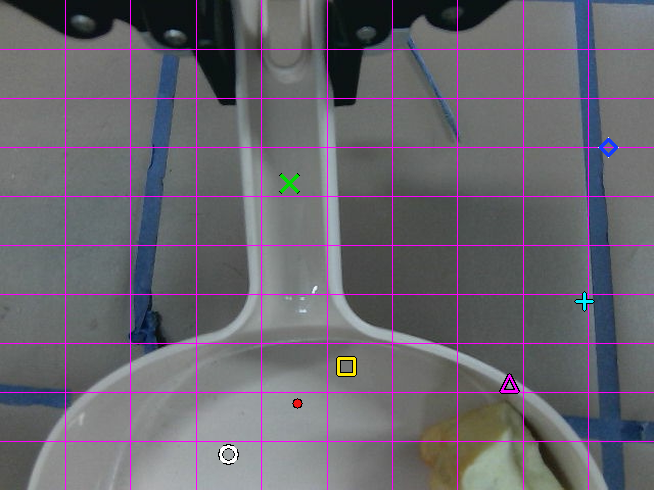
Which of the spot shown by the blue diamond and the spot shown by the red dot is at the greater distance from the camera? the spot shown by the blue diamond
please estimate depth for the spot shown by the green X 15.6 cm
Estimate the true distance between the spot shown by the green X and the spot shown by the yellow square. 10.1 cm
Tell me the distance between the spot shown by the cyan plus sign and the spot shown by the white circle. 19.0 cm
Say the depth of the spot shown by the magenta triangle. 17.7 cm
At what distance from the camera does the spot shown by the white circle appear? 21.8 cm
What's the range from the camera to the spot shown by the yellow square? 21.8 cm
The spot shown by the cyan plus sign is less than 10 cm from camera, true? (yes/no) no
